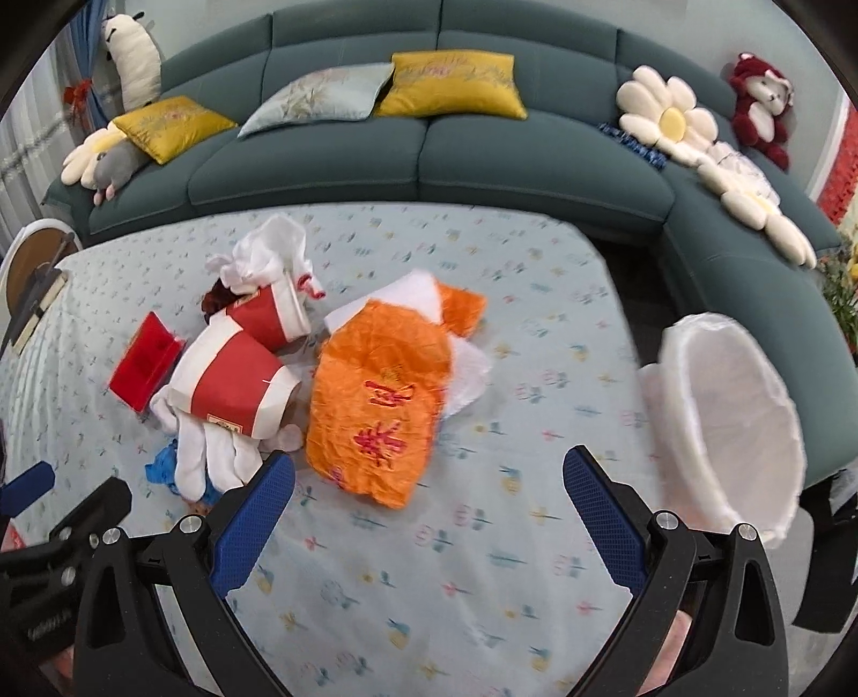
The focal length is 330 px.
### How far from the camera would you say the white bag at (695, 383) is? (in centimetres)
The depth is 33.9 cm.

### How broad is the orange bag at (382, 376)? (in centimetres)
Around 8.5 cm across.

